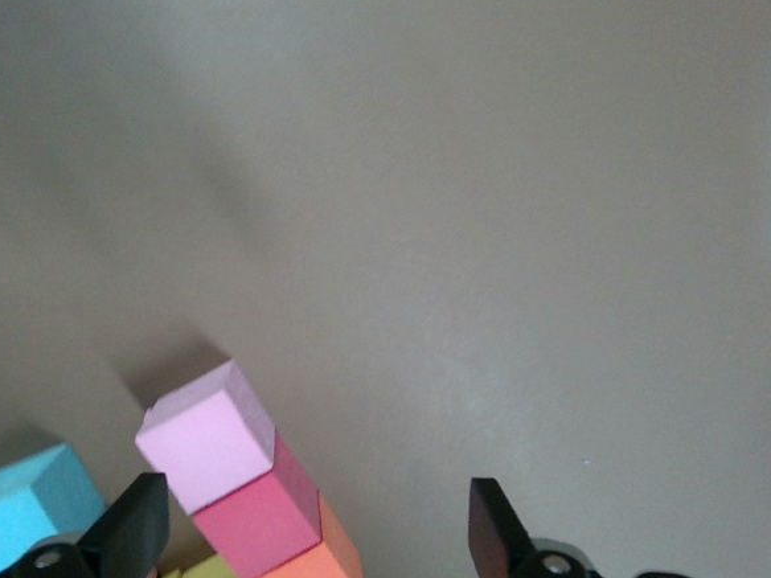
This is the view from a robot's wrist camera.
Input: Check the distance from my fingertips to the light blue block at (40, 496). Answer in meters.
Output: 0.237 m
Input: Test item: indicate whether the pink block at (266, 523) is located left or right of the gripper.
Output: Left
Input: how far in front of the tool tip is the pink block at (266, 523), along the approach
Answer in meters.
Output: 0.149 m
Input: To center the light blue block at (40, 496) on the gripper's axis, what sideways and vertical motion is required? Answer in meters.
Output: 0.180 m left / 0.064 m down
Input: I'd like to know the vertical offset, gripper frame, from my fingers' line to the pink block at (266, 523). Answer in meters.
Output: 0.085 m down
